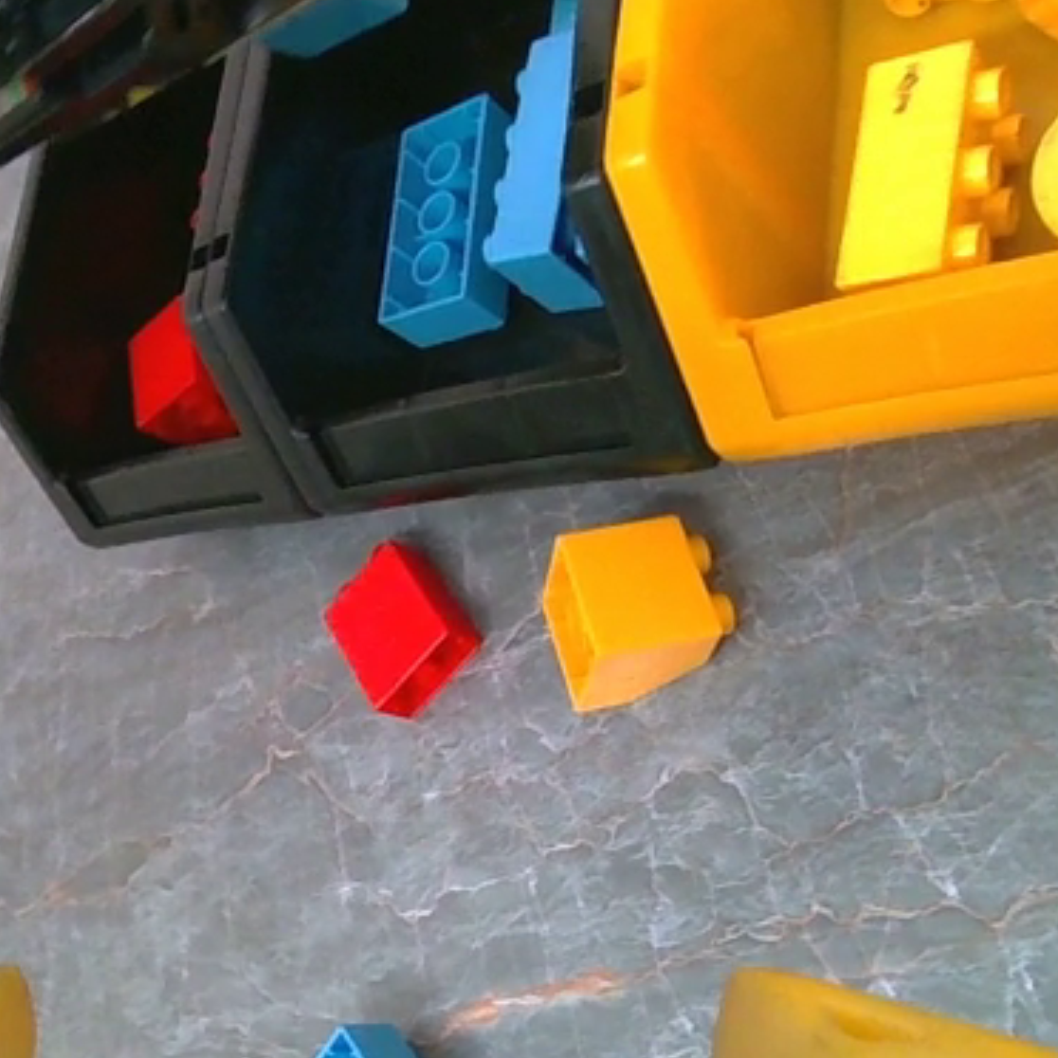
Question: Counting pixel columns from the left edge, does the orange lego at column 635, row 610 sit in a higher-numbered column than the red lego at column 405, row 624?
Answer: Yes.

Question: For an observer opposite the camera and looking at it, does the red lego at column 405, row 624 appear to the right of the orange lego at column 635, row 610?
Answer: Yes.

